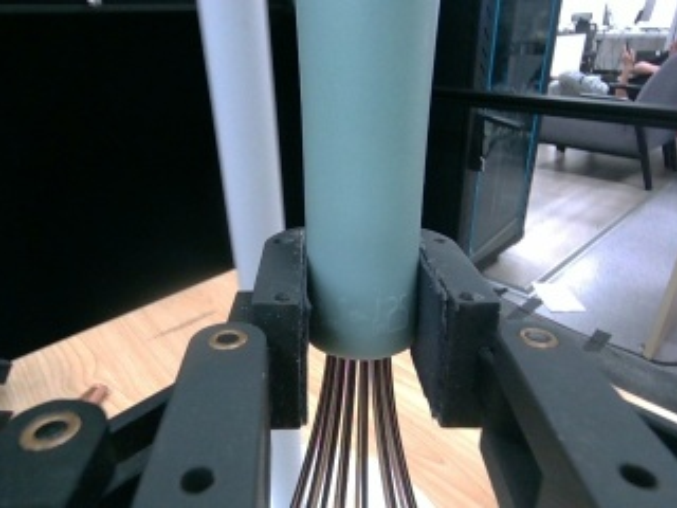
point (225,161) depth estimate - 15.3 centimetres
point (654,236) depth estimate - 216.3 centimetres
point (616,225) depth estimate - 227.6 centimetres
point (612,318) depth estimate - 160.8 centimetres
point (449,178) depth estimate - 148.6 centimetres
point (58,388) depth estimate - 45.2 centimetres
